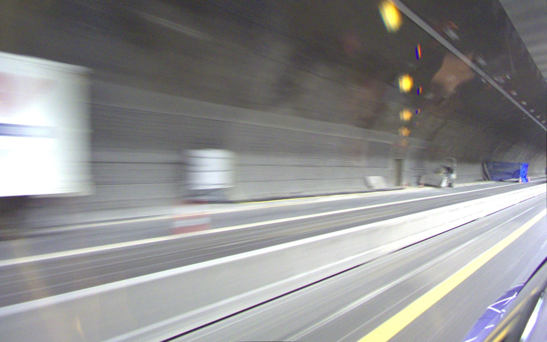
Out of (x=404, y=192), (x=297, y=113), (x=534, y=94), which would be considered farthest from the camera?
(x=534, y=94)

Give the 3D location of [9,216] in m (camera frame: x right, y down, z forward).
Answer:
(-5.34, 0.96, 5.80)

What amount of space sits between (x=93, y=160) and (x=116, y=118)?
4.56 feet

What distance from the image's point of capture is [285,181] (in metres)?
13.4

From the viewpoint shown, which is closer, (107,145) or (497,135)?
(107,145)

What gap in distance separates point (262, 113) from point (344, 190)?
6.30 metres

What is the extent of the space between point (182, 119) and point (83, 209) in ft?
13.4

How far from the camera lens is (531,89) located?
23579mm

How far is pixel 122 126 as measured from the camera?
8941 millimetres

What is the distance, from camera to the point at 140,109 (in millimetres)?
9065

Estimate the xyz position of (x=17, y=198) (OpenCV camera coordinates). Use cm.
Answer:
(-479, 55, 537)

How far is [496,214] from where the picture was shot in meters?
9.25

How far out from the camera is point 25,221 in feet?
21.9

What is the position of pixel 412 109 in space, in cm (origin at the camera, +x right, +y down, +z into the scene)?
(946, -374, 1881)

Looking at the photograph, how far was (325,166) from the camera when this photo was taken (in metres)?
15.5

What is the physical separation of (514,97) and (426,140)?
28.5 feet

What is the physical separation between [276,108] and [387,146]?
1094 centimetres

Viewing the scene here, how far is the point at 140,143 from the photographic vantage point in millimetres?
9324

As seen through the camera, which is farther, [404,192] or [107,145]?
[404,192]

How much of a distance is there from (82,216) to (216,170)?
4.16 metres

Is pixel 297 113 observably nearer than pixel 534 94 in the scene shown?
Yes

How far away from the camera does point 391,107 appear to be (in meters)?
17.3

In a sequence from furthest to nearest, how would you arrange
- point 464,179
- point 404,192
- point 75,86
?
1. point 464,179
2. point 404,192
3. point 75,86
